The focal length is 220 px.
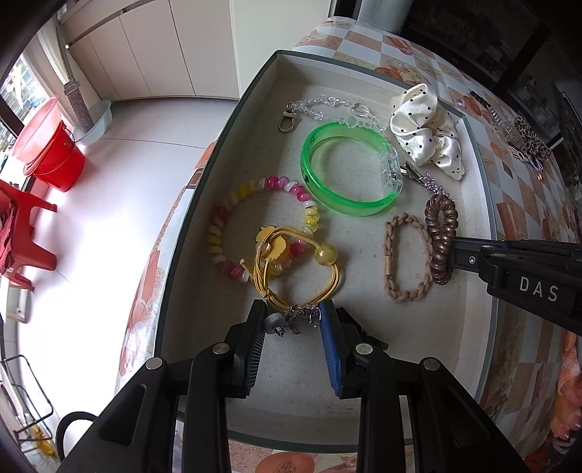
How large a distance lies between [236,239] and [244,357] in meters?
0.079

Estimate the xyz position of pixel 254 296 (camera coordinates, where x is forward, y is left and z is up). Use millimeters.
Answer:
(129, 23, -28)

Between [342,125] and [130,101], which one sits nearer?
[342,125]

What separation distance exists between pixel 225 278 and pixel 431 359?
11.5 centimetres

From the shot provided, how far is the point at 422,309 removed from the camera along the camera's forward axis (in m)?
0.137

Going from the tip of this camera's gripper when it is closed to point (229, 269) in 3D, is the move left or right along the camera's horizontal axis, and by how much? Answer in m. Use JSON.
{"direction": "left", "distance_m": 0.038}

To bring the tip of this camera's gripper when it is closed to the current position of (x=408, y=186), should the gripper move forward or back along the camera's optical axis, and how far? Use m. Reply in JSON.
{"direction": "forward", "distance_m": 0.028}

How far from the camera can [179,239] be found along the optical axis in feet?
0.336

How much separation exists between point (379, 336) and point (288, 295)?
0.065 metres

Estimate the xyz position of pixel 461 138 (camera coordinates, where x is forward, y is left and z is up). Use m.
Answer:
(0.167, -0.178, 0.117)

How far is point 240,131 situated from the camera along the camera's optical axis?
141mm

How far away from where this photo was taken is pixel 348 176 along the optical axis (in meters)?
0.154

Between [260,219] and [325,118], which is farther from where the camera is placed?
[325,118]

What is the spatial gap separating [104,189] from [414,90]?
117.3 cm

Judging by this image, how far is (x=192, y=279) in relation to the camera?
120mm

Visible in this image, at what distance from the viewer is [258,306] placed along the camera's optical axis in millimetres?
110

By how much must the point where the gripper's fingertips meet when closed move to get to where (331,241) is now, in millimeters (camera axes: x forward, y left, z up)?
(11, -24, 40)

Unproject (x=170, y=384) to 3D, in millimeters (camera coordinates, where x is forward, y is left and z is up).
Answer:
(61, 45, -49)

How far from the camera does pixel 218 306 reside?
12.5cm

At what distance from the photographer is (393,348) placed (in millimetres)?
129

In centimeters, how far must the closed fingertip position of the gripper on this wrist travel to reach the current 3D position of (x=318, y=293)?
1.7

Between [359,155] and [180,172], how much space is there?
2.751ft

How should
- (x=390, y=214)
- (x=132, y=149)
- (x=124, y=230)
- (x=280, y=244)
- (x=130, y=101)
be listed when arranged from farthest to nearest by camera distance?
(x=130, y=101)
(x=132, y=149)
(x=124, y=230)
(x=390, y=214)
(x=280, y=244)

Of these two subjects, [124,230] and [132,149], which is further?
[132,149]

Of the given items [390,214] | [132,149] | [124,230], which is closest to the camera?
[390,214]

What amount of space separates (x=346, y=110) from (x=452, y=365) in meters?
0.239

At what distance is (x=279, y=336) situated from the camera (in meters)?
0.116
